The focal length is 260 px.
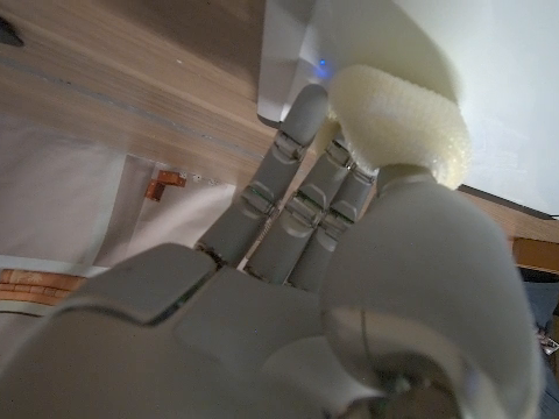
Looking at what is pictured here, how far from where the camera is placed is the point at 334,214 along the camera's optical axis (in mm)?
104

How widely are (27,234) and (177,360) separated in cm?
56.4

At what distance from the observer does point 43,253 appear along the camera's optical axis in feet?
1.583

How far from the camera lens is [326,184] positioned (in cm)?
10.4

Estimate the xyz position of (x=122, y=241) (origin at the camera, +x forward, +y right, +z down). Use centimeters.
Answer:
(51.8, -27.7, 5.5)

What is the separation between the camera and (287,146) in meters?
0.104

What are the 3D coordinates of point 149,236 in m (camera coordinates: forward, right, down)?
(0.526, -0.236, 0.048)

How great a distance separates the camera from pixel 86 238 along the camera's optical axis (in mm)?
501

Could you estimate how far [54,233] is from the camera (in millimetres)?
488

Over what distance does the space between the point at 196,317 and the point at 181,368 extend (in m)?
0.010

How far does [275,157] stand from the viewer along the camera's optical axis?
103 millimetres

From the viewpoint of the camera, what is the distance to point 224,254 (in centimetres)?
8.7

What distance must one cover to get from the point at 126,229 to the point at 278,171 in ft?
1.645

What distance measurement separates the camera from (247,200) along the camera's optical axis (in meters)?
0.098

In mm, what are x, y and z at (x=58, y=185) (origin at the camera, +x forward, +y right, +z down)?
(491, -357, -35)
